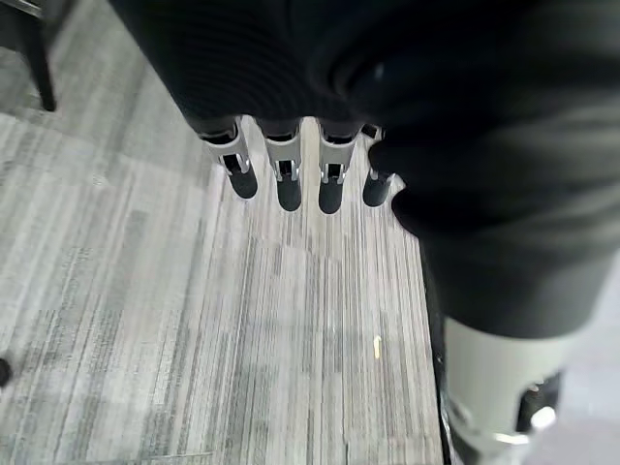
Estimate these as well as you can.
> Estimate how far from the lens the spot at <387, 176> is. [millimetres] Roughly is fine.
~142 millimetres
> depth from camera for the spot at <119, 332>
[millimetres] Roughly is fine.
~543 millimetres
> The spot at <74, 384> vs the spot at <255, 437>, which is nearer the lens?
the spot at <74, 384>
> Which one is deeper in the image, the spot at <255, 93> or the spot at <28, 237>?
the spot at <28, 237>
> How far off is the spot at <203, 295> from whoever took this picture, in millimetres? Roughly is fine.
~640 millimetres
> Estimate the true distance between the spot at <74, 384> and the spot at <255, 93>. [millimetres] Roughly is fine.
~613 millimetres
